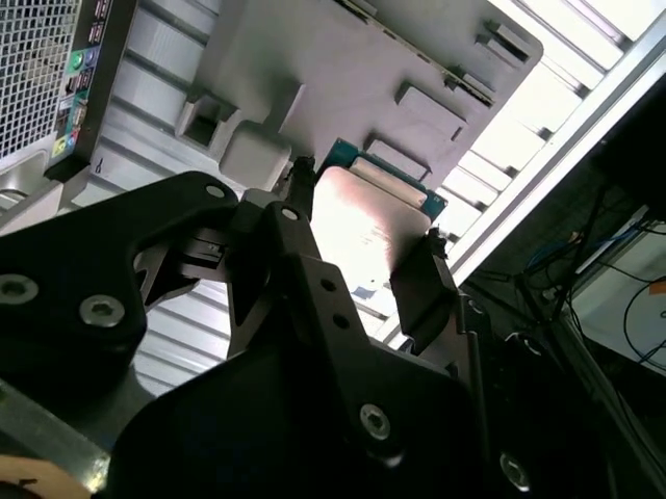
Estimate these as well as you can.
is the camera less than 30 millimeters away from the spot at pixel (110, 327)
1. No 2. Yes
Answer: 1
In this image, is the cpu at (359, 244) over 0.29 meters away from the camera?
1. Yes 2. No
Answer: 2
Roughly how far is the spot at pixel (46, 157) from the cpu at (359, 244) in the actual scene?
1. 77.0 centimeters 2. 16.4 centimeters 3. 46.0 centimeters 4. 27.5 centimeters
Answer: 4
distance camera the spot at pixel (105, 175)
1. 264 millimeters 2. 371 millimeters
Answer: 2
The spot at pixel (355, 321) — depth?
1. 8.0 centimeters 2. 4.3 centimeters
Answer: 1
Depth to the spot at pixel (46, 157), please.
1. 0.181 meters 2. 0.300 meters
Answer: 2
